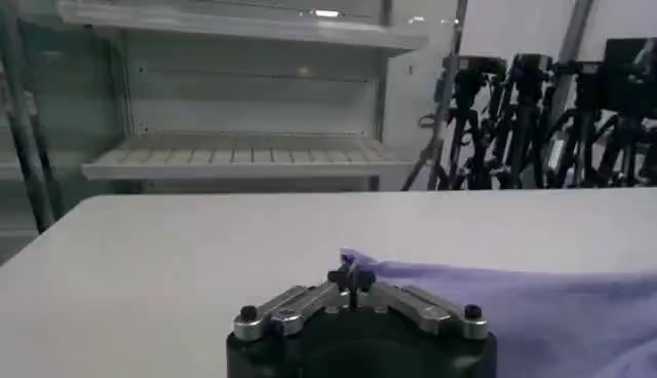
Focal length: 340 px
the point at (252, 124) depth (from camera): 1259 mm.
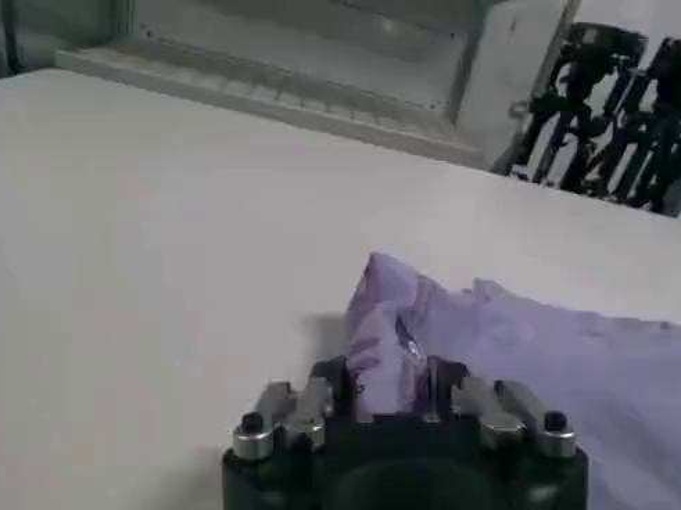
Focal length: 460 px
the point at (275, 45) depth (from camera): 1254 mm.
